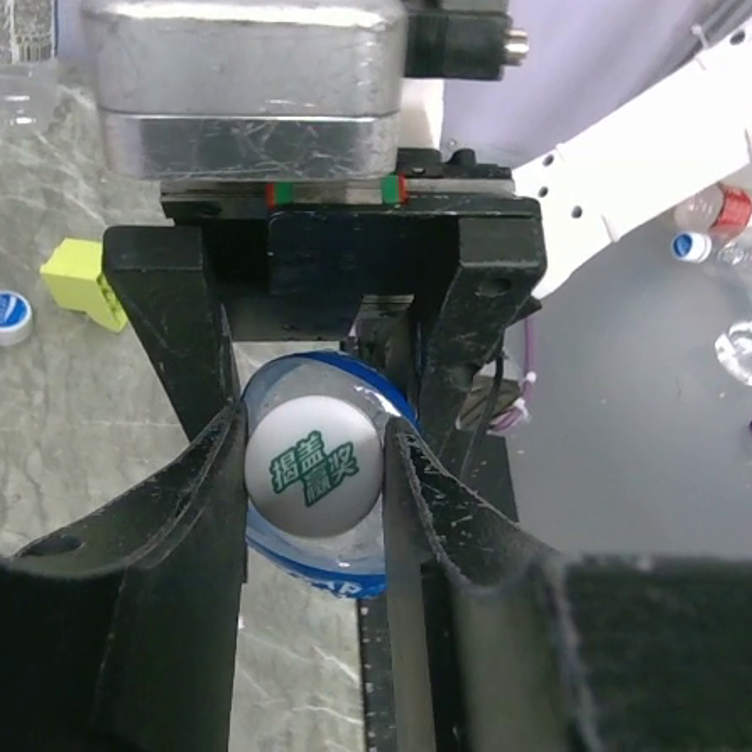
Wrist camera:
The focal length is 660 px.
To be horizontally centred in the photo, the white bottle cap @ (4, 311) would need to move right.
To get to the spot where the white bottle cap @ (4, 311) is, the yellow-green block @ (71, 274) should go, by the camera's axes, 0.039 m left, 0.022 m down and 0.003 m back.
